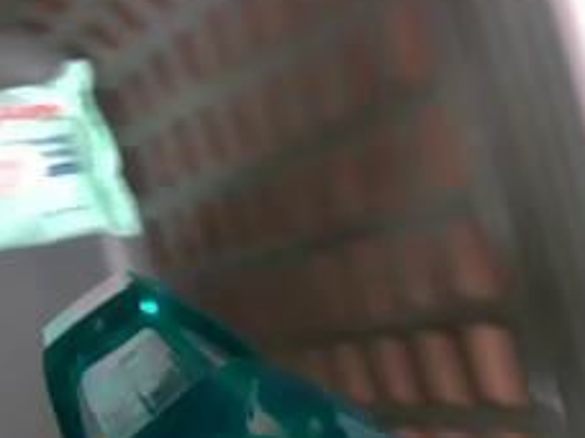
how much behind the spot at pixel (x=537, y=270) is the spot at pixel (x=6, y=90)
Measure in centimeters. No need to be exact. Spell it out.
thirteen centimetres
For this image, determine the depth of the spot at pixel (x=286, y=183). Measure in centimeters. No need to be exact. Spell it out.
thirty-two centimetres
How far back from the lens is the spot at pixel (x=301, y=24)? Measure in centimeters. No need to be exact. Spell it out.
twenty-nine centimetres
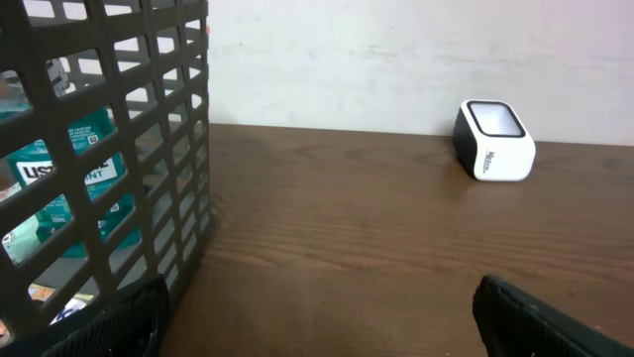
how much behind the spot at pixel (x=15, y=238) is the spot at pixel (x=503, y=42)
Measure in centimeters. No need to be exact. Spell it out.
twenty-seven centimetres
For this image, determine the depth of the spot at pixel (x=603, y=88). Measure in centimeters. No need to be exact. Spell it out.
fifty-seven centimetres
How far back from the lens is the spot at pixel (x=229, y=197)? Measure in centimeters. No need to be exact. Spell it out.
forty-one centimetres
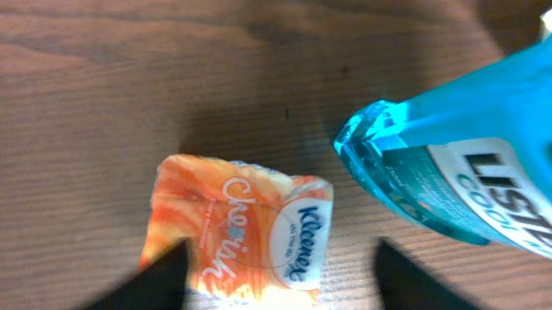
For this image, determine the depth of the spot at pixel (x=102, y=84). Measure in centimeters. No need to be exact. Spell it out.
fourteen centimetres
How far back from the lens is the spot at pixel (x=500, y=292)? Measure in centimeters. No need to be exact. Spell it out.
fifteen centimetres
